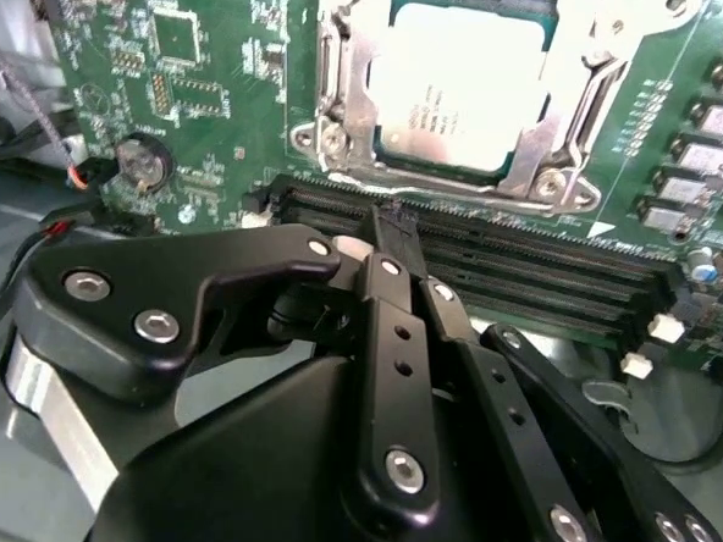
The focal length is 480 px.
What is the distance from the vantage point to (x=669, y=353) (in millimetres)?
185

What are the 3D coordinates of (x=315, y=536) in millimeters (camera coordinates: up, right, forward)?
(-32, -6, 59)

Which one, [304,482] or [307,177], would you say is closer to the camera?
[304,482]

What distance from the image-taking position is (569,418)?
10.0 centimetres

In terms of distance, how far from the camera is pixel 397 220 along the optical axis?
150 mm

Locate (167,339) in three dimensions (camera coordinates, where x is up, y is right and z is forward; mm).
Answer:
(-10, -28, 70)

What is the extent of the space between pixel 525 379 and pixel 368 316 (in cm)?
4.1

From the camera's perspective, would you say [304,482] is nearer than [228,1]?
Yes

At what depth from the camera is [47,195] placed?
9.08 inches

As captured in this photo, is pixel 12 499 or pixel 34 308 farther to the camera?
pixel 12 499

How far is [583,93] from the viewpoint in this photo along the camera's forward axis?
0.129 m

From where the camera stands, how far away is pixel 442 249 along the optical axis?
18.0 centimetres

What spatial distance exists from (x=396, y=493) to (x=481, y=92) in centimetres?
11.0

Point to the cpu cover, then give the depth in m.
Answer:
(340,88), 0.145 m

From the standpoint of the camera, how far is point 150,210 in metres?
0.210

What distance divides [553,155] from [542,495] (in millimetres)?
102

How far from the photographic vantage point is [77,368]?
67 millimetres
